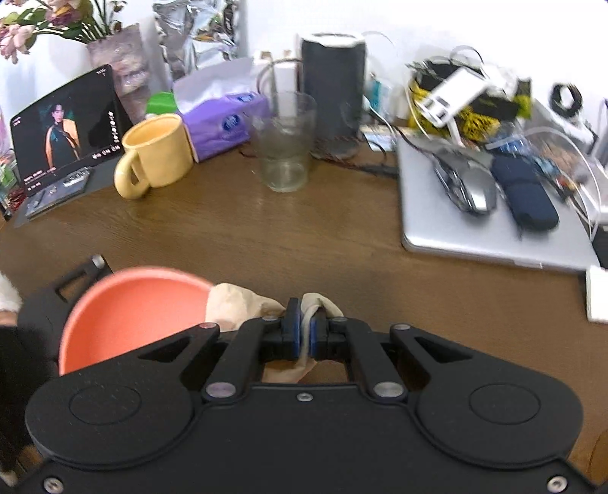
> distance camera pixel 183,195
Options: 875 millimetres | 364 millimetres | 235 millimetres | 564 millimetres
364 millimetres
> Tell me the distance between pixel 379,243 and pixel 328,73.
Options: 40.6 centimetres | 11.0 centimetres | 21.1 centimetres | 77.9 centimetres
21.1 centimetres
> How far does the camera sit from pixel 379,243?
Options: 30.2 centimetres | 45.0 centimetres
30.2 centimetres
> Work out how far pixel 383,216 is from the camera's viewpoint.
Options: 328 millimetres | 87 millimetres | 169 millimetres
328 millimetres
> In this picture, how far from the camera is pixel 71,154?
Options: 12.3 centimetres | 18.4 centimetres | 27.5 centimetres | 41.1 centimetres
41.1 centimetres
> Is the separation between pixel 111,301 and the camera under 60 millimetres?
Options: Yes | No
No
